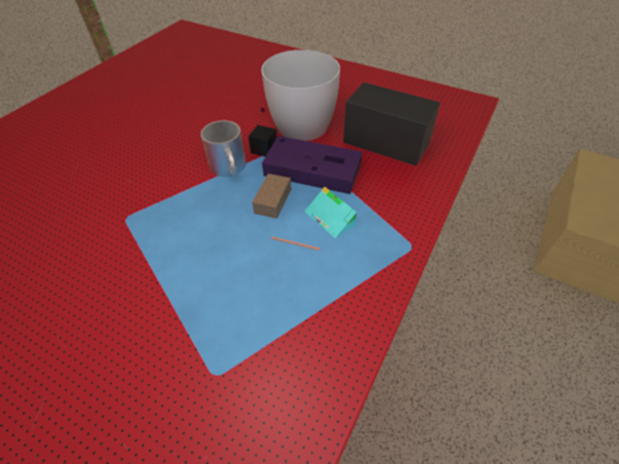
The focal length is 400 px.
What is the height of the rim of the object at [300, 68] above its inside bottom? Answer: 0.128 m
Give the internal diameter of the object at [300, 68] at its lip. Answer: 0.147 m
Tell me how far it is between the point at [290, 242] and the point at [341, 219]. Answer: 0.092 m
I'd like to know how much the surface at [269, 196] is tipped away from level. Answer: 0 degrees
